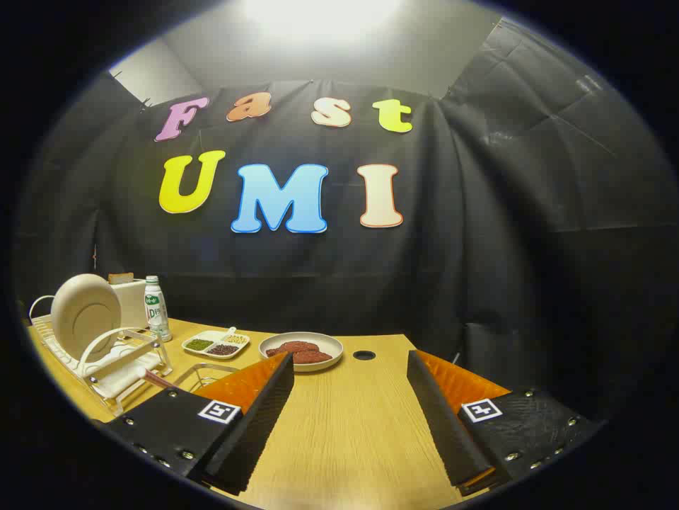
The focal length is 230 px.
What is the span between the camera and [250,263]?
0.62 meters

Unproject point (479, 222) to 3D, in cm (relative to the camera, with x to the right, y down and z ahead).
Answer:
(48.1, -13.7, 69.5)

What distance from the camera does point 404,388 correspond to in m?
0.33

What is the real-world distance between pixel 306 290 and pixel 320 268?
0.08 m

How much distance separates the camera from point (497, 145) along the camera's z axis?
0.76 m

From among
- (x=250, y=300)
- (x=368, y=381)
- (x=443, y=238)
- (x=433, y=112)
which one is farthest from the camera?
(x=433, y=112)

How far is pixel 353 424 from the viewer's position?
23.9 centimetres

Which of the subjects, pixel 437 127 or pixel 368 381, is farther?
pixel 437 127

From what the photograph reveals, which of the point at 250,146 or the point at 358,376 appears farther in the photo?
the point at 250,146

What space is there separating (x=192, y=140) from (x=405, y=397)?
1.05 metres

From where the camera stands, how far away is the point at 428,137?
2.498 feet

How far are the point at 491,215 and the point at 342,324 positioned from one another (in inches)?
26.78

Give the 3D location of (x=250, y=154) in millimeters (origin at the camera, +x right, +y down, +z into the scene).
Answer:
(-297, -380, 662)

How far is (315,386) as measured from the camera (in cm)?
35.9

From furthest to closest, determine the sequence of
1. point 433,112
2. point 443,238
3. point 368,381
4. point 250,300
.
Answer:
point 433,112
point 443,238
point 250,300
point 368,381

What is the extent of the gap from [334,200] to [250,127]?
0.45 m

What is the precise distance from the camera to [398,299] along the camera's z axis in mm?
677

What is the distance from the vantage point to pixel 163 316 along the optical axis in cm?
44.9

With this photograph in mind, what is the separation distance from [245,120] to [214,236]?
0.51m

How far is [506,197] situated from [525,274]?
35.9 cm

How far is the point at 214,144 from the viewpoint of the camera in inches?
25.14

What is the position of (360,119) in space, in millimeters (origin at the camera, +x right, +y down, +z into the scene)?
(69, -598, 745)
